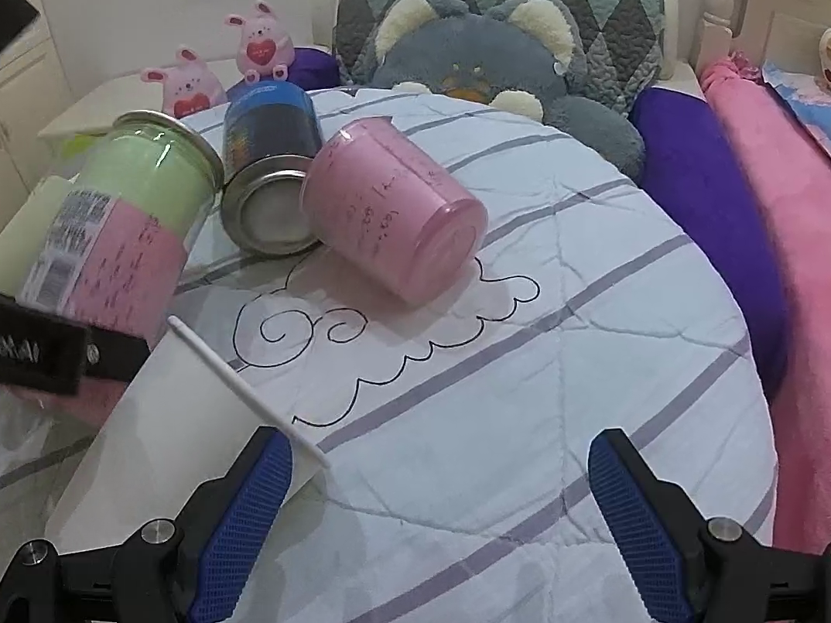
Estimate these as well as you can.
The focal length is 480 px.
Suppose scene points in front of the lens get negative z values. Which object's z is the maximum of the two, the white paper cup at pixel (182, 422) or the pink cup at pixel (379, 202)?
The white paper cup
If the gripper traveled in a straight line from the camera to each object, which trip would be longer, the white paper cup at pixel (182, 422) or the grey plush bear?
The grey plush bear
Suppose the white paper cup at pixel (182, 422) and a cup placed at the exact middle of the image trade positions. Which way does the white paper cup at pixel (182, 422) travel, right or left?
Right
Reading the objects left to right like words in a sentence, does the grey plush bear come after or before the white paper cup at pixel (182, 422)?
After
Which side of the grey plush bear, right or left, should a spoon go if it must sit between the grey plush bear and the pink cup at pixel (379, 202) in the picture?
Left
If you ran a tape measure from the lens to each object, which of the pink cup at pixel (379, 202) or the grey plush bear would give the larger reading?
The grey plush bear
